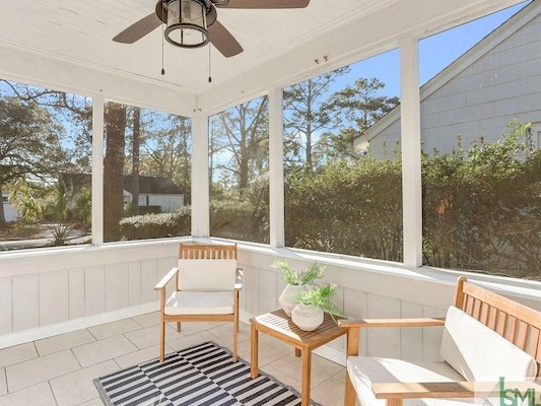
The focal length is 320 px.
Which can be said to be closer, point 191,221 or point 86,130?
point 86,130

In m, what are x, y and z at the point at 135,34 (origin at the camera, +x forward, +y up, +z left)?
(1.88, 1.01, 0.81)

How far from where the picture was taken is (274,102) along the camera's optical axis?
3.19 metres

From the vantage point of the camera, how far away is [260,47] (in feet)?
9.66

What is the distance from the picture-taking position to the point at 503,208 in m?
1.94

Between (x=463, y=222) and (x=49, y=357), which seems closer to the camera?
(x=463, y=222)

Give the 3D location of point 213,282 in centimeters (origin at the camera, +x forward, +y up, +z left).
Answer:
(302, -76, 55)

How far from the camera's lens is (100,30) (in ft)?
8.56

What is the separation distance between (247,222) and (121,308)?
1.67m

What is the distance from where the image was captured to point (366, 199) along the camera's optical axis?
2.55m

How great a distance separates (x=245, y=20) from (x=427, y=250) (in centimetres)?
219

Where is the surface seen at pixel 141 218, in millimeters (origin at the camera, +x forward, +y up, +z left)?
(3783, -190, 1552)

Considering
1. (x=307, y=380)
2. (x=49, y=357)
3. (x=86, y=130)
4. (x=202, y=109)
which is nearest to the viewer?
(x=307, y=380)

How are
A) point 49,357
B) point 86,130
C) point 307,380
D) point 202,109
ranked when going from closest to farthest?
point 307,380, point 49,357, point 86,130, point 202,109

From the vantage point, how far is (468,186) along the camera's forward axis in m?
2.07

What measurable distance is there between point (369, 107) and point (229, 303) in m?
1.96

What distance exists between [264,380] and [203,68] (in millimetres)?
3004

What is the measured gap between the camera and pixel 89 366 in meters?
2.45

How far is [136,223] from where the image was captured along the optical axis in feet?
12.2

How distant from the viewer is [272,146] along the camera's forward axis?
321cm

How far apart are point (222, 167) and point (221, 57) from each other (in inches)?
49.9

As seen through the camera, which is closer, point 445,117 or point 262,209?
point 445,117

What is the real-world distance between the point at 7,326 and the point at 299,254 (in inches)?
106
